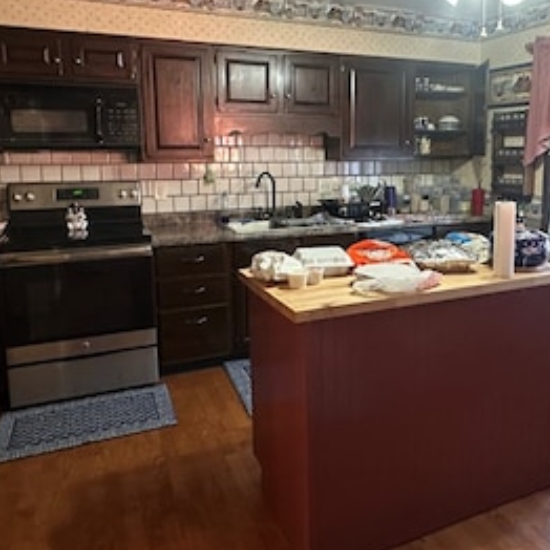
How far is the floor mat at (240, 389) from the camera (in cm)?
340.6
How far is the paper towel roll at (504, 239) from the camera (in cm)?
203.1
